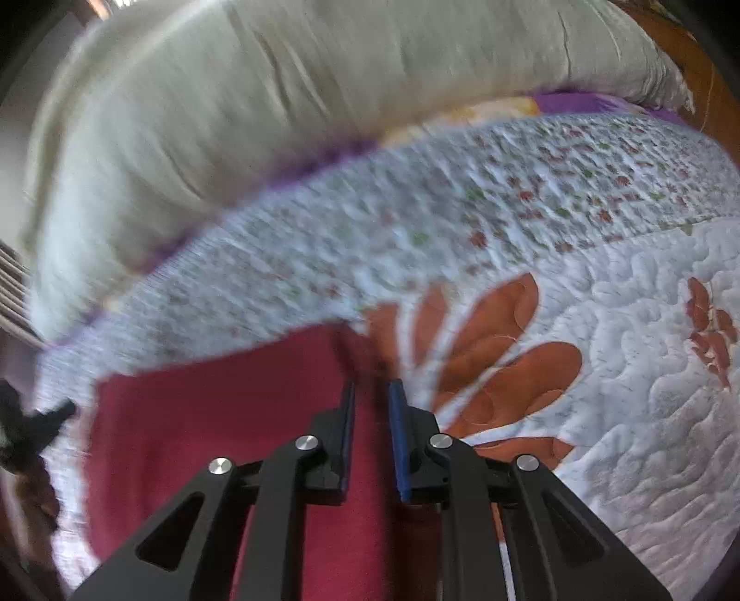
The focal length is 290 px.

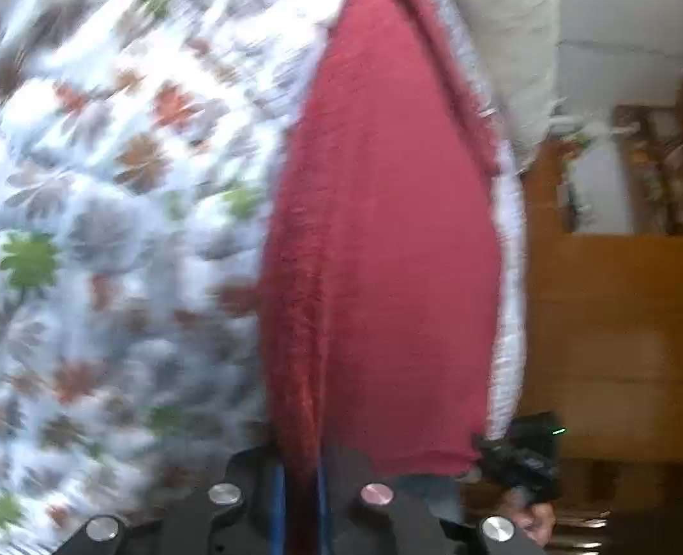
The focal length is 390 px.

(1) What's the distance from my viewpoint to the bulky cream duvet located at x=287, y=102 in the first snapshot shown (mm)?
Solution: 195
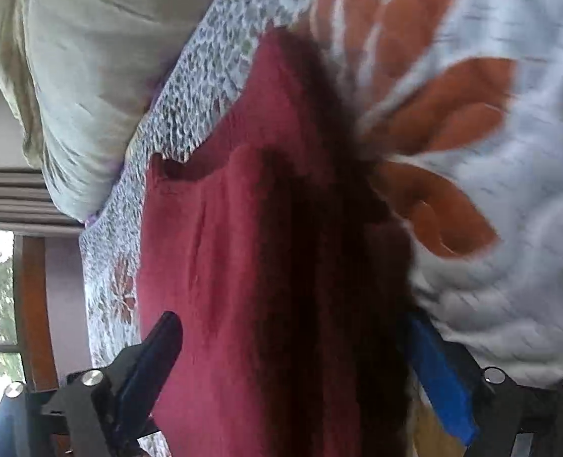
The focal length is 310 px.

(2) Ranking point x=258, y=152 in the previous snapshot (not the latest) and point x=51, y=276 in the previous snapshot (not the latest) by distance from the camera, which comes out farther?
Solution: point x=258, y=152 in the previous snapshot (not the latest)
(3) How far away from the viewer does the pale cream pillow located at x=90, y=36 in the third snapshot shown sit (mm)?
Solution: 264
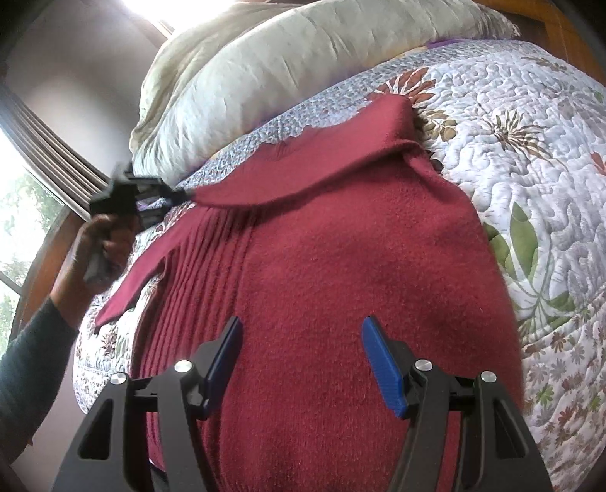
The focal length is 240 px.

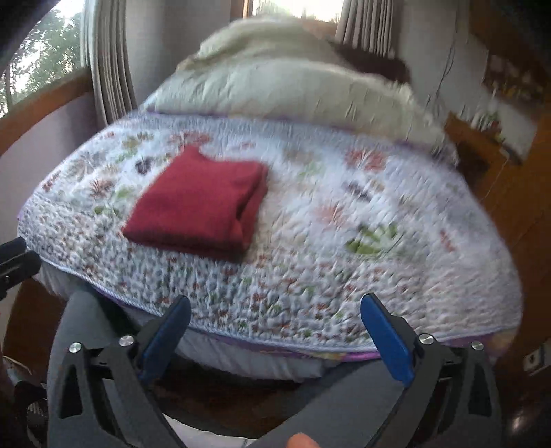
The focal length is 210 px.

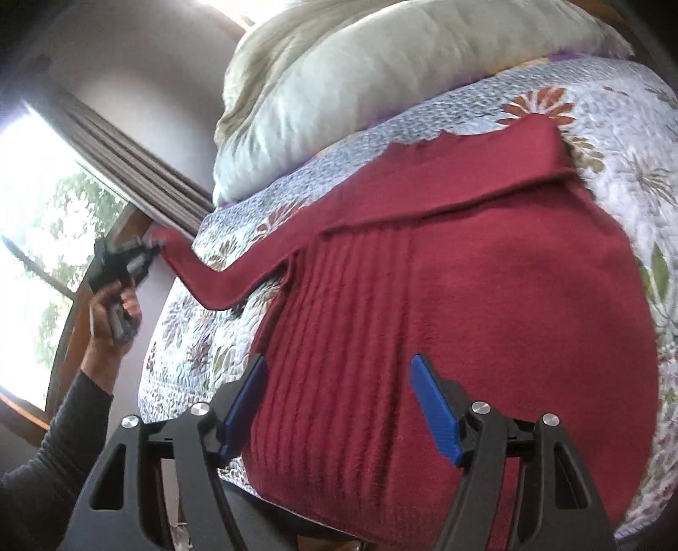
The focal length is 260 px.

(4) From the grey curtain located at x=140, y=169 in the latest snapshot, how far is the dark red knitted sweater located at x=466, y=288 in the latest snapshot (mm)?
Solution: 1614
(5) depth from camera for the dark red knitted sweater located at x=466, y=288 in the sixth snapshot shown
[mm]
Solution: 225
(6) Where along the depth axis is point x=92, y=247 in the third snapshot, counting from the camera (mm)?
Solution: 807
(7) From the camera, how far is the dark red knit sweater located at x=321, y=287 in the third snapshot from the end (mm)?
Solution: 189
